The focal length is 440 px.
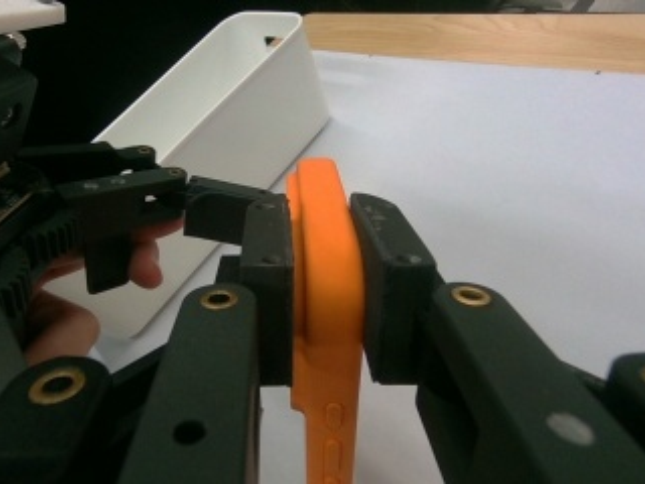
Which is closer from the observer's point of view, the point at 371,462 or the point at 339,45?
the point at 371,462

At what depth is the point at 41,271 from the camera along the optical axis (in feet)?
0.444

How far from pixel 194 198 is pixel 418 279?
113 mm

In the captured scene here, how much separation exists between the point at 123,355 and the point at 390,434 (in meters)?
0.205

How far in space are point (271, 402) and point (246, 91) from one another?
212 mm

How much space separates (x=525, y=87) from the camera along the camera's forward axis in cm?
34.6

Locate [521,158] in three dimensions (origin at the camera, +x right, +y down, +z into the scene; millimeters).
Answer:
(134, -57, 308)

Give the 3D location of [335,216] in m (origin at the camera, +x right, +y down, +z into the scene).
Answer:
(0.003, -0.005, 0.096)

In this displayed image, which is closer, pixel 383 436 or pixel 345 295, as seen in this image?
pixel 345 295

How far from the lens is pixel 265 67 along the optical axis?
31.5 cm

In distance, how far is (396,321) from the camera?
0.257 feet

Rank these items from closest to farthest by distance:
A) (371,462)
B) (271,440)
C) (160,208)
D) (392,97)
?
(160,208) → (371,462) → (271,440) → (392,97)

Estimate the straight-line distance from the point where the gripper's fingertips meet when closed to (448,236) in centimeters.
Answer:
19.4

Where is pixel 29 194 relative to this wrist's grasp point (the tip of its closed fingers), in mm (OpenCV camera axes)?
(-92, -21, 18)

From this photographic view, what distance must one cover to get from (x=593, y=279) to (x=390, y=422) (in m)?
0.132

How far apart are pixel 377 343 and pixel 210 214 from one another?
10.7 centimetres

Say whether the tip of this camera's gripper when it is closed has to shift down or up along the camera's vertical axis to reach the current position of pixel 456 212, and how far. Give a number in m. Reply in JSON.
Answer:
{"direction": "up", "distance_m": 0.026}

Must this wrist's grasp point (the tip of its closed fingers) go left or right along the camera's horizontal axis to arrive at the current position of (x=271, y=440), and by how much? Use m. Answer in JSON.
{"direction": "left", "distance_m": 0.029}

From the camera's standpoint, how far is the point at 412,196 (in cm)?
32.0

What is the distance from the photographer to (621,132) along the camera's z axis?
0.293 meters

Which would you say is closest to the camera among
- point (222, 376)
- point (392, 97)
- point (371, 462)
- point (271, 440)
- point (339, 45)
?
point (222, 376)

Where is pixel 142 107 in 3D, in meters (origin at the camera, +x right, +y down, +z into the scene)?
(-0.149, -0.111, 0.351)

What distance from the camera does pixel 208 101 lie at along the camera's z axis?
1.293 ft

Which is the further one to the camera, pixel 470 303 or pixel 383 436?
pixel 383 436

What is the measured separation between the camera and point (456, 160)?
32.6 centimetres

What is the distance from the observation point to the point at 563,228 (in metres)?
0.267

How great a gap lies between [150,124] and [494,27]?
1.120ft
